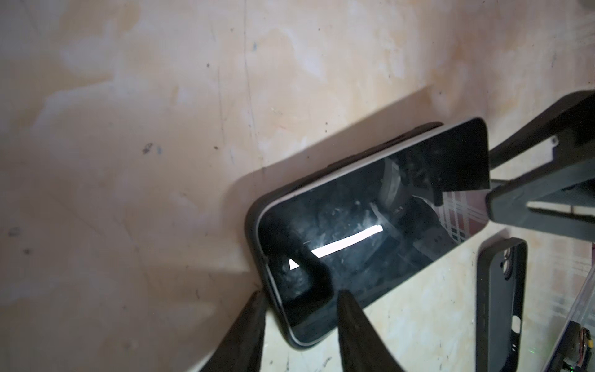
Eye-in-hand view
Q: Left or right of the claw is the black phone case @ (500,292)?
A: For the black phone case @ (500,292), it's right.
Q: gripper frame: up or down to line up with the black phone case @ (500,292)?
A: Move the gripper down.
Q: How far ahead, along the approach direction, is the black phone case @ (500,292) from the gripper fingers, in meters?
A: 0.081 m forward.
